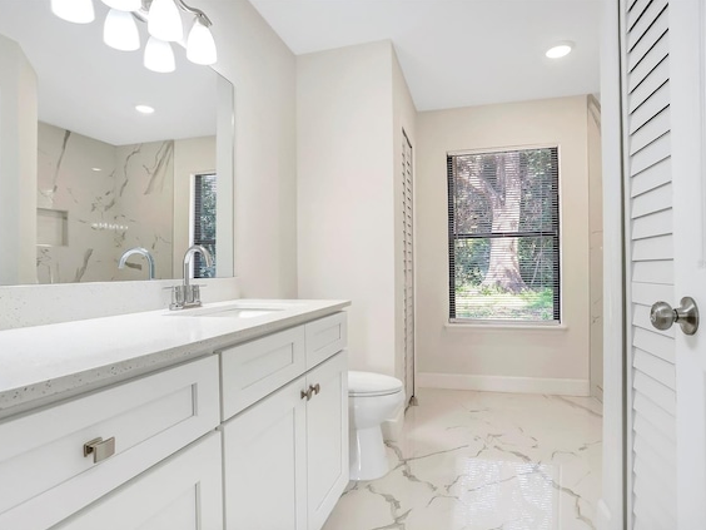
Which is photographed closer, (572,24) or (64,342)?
(64,342)

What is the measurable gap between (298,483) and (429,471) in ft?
3.46

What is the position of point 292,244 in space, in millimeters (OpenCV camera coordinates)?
(-379, -124, 2600)

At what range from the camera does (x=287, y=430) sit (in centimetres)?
123

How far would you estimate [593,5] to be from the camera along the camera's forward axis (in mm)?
2233

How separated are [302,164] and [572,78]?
2059 mm

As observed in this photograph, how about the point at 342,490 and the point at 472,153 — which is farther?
the point at 472,153

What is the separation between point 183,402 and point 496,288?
316 cm

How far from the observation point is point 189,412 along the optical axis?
83 centimetres

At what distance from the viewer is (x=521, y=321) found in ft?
11.5

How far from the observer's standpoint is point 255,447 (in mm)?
1061

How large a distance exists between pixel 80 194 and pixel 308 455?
1095 millimetres

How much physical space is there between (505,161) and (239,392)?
3183 millimetres

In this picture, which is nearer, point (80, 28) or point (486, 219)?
point (80, 28)

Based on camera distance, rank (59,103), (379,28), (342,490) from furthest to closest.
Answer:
1. (379,28)
2. (342,490)
3. (59,103)

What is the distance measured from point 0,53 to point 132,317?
2.56 ft

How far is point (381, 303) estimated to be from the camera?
2.51 m

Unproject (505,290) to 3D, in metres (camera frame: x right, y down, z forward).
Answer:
(1.27, 0.21, 3.56)

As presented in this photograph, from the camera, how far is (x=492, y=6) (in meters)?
2.23

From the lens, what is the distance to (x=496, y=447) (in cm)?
240

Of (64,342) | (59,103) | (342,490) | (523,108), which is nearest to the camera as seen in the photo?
(64,342)

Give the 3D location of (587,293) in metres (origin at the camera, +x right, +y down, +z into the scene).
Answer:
(1.84, 0.23, 3.36)

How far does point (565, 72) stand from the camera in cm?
297
